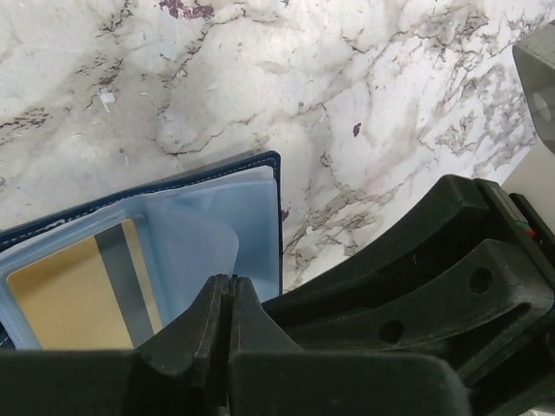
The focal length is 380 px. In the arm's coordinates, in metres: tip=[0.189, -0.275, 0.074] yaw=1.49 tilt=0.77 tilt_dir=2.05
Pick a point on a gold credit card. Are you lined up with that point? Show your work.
Gold credit card: at (86, 296)
Going straight down, the gripper lands at: (178, 246)
Error right in the picture ≈ -0.042 m
Error up in the picture ≈ -0.012 m
Picture right, in the arm's axes = (cos(yaw), sin(yaw)) = (cos(1.49), sin(1.49)) = (0.081, 0.997)
Picture up, in the arm's axes = (-sin(yaw), cos(yaw)) = (-0.997, 0.081)
Move = error right · picture right + error up · picture up = -0.042 · (0.081, 0.997) + (-0.012) · (-0.997, 0.081) = (0.009, -0.043) m
Goal = tip + move = (0.189, -0.275) + (0.009, -0.043) = (0.198, -0.318) m
Distance to move = √(0.009² + (-0.043)²) = 0.044 m
Lined up (within 0.02 m)? 0.044 ≥ 0.02, so no
